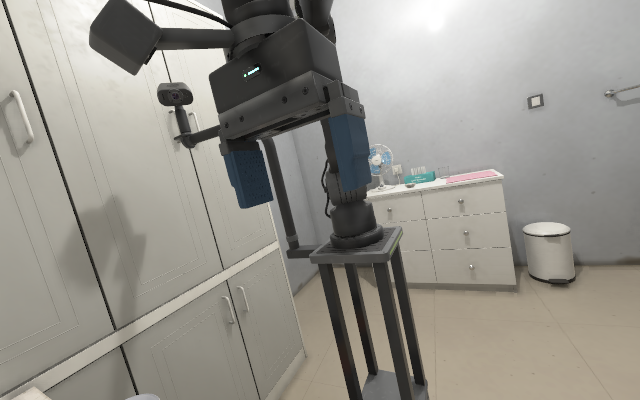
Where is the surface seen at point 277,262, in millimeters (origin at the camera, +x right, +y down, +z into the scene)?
(-244, 359, 1414)

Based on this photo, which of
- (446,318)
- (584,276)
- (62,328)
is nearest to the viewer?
(62,328)

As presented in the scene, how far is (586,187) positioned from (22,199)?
9.306 ft

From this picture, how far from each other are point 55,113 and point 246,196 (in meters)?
0.867

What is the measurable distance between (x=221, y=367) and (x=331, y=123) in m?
1.212

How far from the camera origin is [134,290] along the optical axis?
2.622ft

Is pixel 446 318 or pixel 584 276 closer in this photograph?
pixel 446 318

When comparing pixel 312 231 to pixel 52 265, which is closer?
pixel 52 265

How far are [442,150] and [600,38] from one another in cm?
108.5

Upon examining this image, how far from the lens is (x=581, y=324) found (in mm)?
1313

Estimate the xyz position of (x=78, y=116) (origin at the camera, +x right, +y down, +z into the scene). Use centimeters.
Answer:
(-72.5, -25.1, 73.9)

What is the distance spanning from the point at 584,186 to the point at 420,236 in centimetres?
115.9

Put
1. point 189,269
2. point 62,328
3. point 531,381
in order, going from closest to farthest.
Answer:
1. point 62,328
2. point 189,269
3. point 531,381

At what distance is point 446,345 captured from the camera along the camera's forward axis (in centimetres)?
137.6

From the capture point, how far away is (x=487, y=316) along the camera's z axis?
152.4 cm

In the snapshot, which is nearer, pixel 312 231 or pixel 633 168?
pixel 633 168

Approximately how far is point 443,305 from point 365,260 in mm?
1558

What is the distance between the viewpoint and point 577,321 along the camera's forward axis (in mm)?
1337

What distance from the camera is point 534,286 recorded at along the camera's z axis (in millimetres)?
1705

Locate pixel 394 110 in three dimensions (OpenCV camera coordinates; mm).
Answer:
(662, -795, 2188)

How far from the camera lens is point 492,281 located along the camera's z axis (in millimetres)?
1713

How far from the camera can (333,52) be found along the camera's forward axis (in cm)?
19.1

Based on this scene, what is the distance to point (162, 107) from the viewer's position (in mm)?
964
